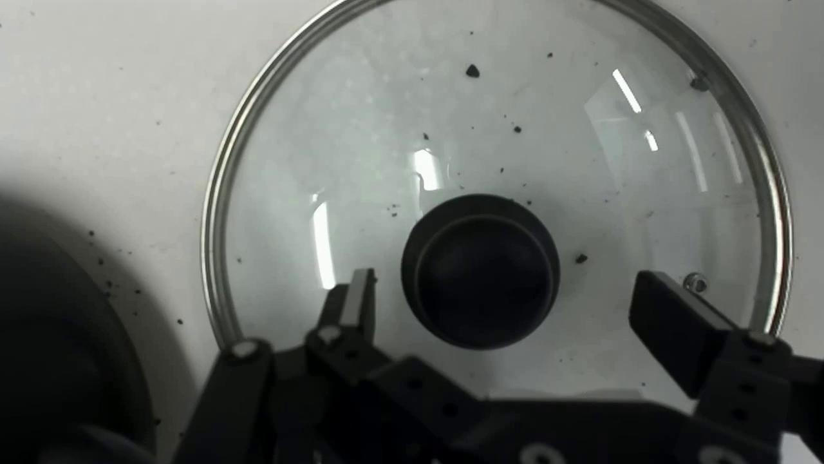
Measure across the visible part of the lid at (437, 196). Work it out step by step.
Actual span ≈ 24.9 cm
Endpoints: (207, 196), (786, 196)
Span in pixels = 786 - 207 = 579 px
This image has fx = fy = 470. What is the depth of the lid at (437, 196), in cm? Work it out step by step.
Distance = focal length × actual span / span in pixels = 470 × 24.9 / 579 = 20.2 cm
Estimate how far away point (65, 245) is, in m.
0.232
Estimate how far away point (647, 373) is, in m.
0.206
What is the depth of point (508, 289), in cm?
15.5
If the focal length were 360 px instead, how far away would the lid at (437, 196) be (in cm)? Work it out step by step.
Distance = focal length × actual span / span in pixels = 360 × 24.9 / 579 = 15.5 cm
